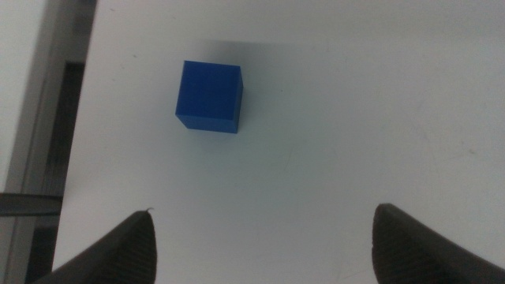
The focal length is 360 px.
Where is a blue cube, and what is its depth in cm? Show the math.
Location: (207, 111)
Endpoints: (179, 93), (240, 100)
Size in pixels = sqrt((240 - 179)**2 + (100 - 93)**2) = 61 px
Physical size ~ 5.2 cm
Distance from the camera = focal length * physical size / size in pixels = 360 * 5.2 / 61 = 30.7 cm
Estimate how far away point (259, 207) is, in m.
0.33
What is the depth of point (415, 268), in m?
0.09
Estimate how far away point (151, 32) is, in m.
0.37
